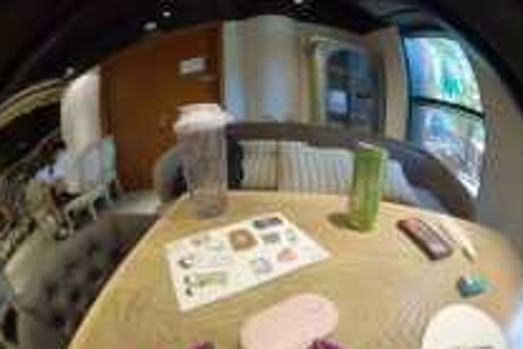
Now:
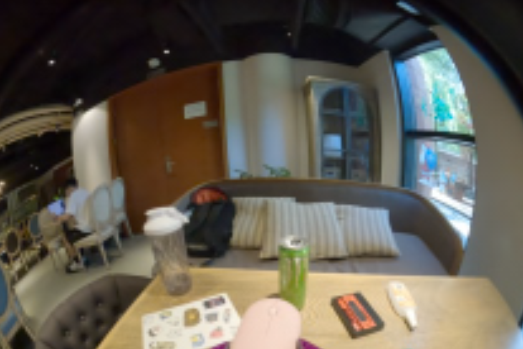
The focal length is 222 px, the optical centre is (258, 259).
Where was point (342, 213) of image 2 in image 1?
hidden
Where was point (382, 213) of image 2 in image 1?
[396, 165]
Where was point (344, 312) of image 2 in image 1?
[416, 233]
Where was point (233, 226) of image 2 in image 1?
[243, 167]
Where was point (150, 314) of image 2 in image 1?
[177, 241]
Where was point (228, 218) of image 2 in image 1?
[237, 160]
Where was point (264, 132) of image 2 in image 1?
[264, 86]
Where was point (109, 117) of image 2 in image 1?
[100, 80]
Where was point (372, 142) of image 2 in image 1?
[377, 103]
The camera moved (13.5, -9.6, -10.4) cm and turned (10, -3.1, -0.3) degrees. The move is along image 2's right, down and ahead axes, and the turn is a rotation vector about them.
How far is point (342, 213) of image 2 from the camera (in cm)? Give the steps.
In image 1: hidden, so can't triangulate
Depth by eye ≈ 125.1 cm
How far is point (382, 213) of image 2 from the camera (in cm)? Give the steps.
In image 1: (396, 165)
Lens distortion: too large to triangulate
Depth by eye ≈ 120.7 cm
